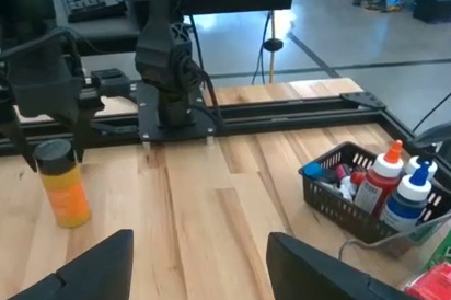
End to end, the orange bottle at 54,154 spans about 11 cm.
The real-world width of the orange bottle at 54,154 is close to 4 cm.
